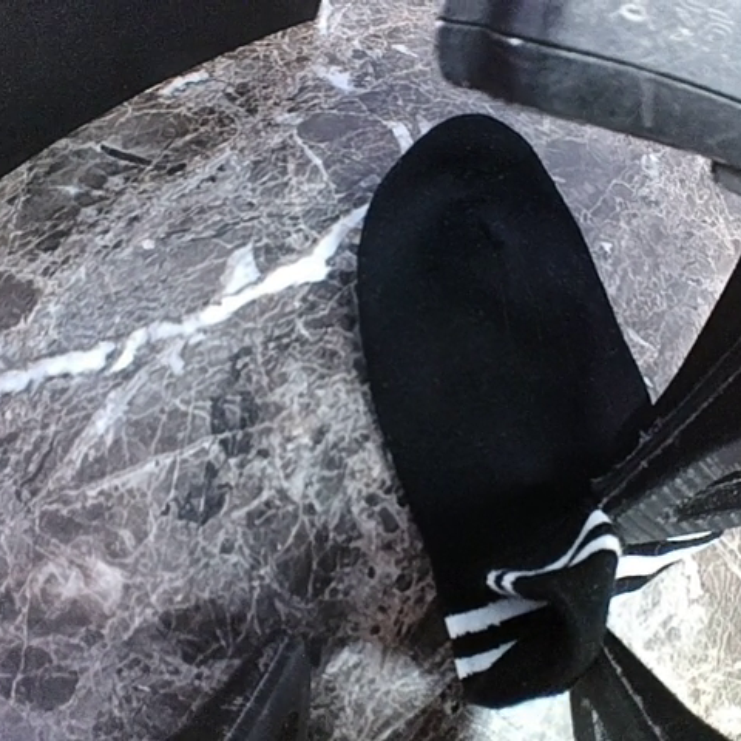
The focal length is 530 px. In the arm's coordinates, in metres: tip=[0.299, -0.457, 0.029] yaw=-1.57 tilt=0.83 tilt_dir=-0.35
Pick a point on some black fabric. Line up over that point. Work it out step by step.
Black fabric: pixel (510, 397)
Going straight down, the gripper lands at: (416, 642)
Offset right in the picture ≈ 0.022 m
Offset up in the picture ≈ 0.056 m
Picture right, in the arm's axes = (cos(yaw), sin(yaw)) = (cos(-1.57), sin(-1.57)) = (0.001, -1.000)
Picture up, in the arm's axes = (-sin(yaw), cos(yaw)) = (1.000, 0.001)
Move = offset right × picture right + offset up × picture up = 0.022 × (0.001, -1.000) + 0.056 × (1.000, 0.001) = (0.056, -0.022) m
New position = tip + move = (0.299, -0.457) + (0.056, -0.022) = (0.355, -0.479) m
Distance to move = √(0.056² + (-0.022)²) = 0.060 m
Already lined up (within 0.02 m)? 0.060 ≥ 0.02, so no
